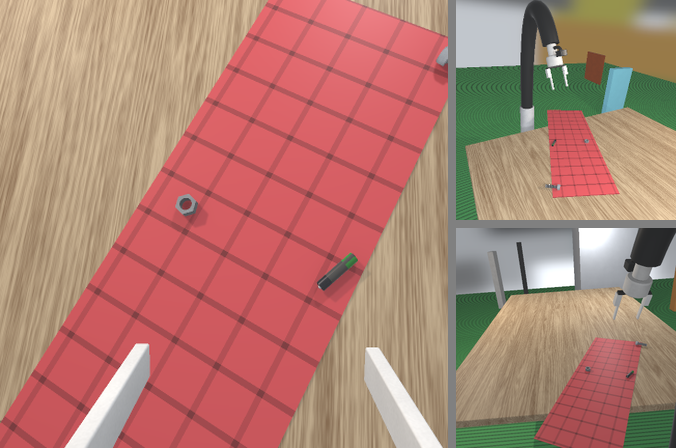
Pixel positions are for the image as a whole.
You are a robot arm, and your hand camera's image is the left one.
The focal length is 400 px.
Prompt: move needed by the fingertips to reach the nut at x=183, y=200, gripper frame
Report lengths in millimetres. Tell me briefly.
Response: About 79 mm left, 25 mm up and 288 mm forward.

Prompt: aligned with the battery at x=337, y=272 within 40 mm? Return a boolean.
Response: false

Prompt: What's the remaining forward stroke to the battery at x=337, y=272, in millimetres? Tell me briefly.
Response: Looks like 244 mm.

